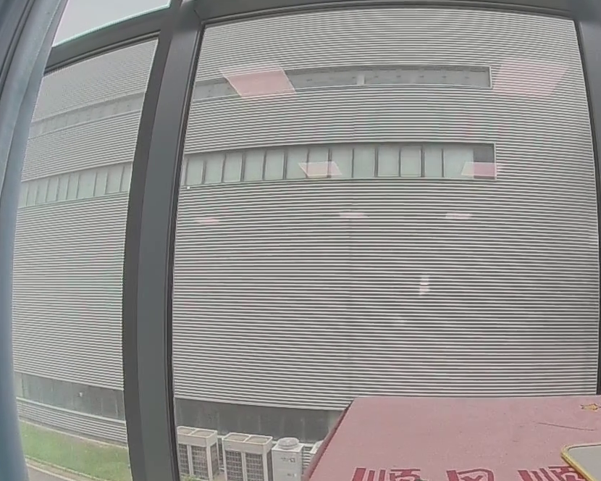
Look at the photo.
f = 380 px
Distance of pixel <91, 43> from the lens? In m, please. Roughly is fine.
It's 1.49 meters away.
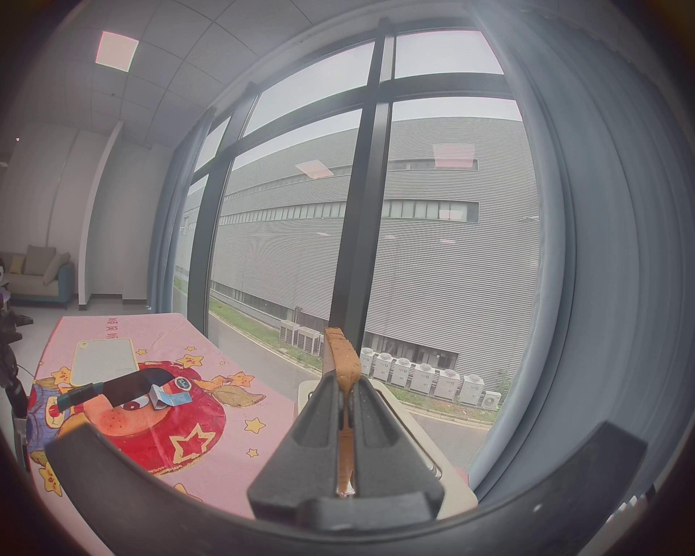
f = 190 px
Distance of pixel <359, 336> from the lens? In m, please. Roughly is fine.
It's 0.70 meters away.
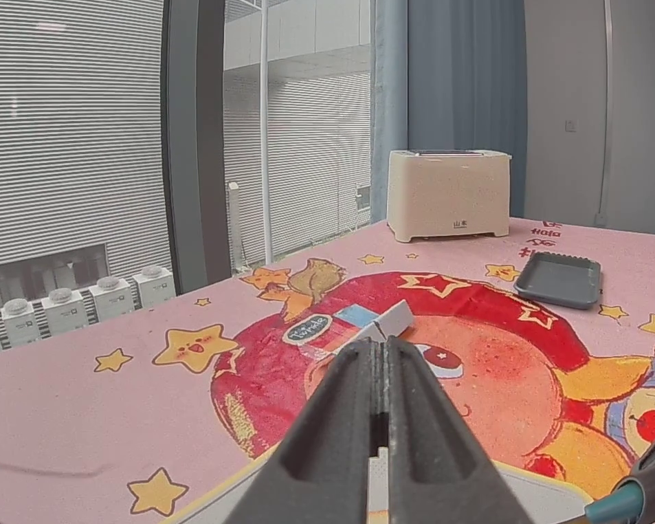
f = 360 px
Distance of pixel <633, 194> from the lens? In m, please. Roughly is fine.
It's 2.05 meters away.
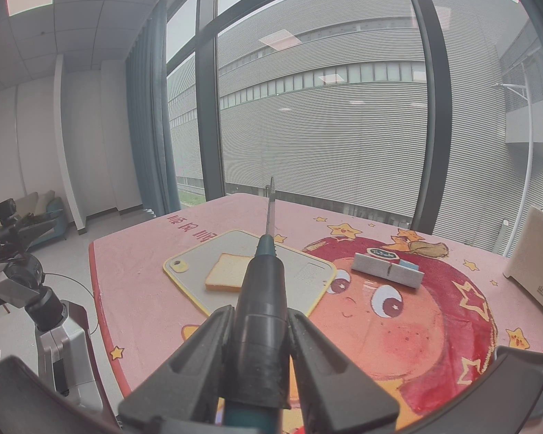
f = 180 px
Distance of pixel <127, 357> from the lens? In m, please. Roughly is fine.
It's 0.13 meters away.
